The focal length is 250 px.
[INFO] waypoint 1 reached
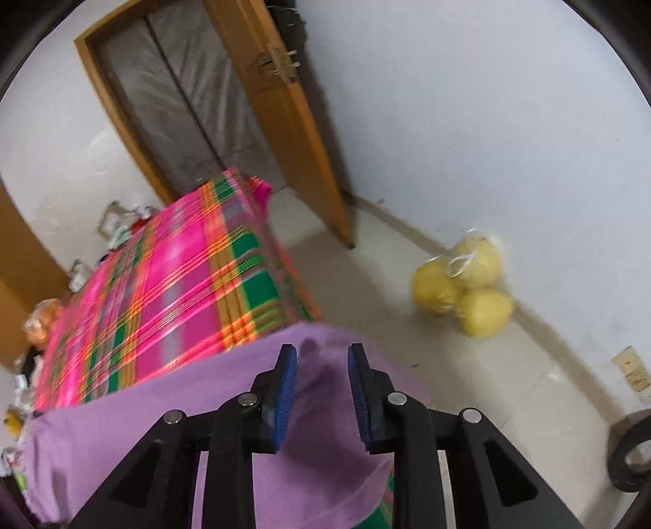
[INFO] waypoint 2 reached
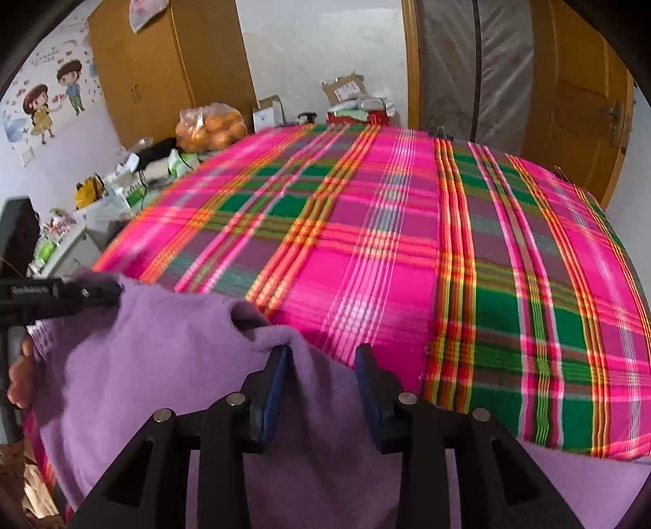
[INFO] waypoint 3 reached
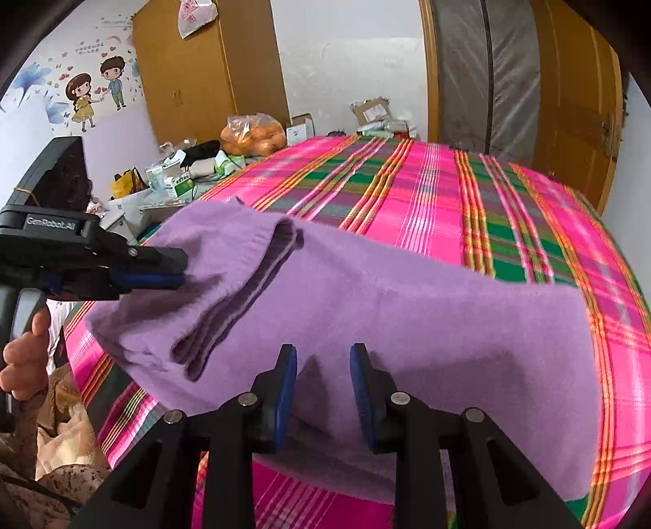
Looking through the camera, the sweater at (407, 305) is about 0.147 m away.
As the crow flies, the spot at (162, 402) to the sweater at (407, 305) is 0.174 m.
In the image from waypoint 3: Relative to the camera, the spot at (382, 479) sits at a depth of 0.088 m.
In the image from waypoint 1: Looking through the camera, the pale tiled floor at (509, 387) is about 0.578 m away.
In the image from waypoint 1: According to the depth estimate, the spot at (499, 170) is 0.480 m from the camera.
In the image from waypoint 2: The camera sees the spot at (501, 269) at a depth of 0.163 m.
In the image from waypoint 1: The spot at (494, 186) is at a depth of 0.525 m.
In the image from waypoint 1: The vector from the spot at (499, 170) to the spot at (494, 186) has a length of 0.054 m.
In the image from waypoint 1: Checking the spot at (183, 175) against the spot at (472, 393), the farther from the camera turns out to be the spot at (183, 175).
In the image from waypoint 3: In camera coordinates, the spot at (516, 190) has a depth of 0.306 m.
